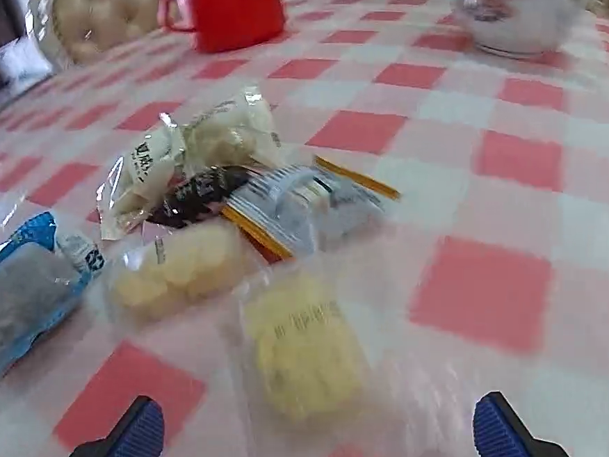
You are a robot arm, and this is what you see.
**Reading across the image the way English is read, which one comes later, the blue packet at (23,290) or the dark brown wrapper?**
the dark brown wrapper

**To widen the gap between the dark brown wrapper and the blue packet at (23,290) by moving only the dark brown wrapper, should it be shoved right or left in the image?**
right

